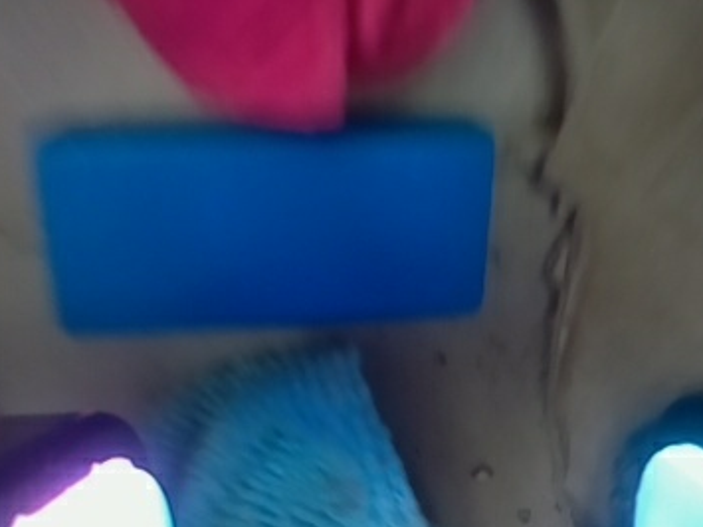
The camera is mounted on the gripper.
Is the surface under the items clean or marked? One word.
Marked

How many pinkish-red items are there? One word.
One

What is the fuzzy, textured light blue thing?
a piece of cloth

how far apart the bright blue flat block @ (268, 226) and the blue cloth @ (307, 520)
41 mm.

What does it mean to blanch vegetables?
boil briefly, then chill

Estimate the distance that separates the point at (353, 403) and the point at (468, 113).
49 mm.

For this image, determine the depth of the blue cloth @ (307, 520).
92 mm.

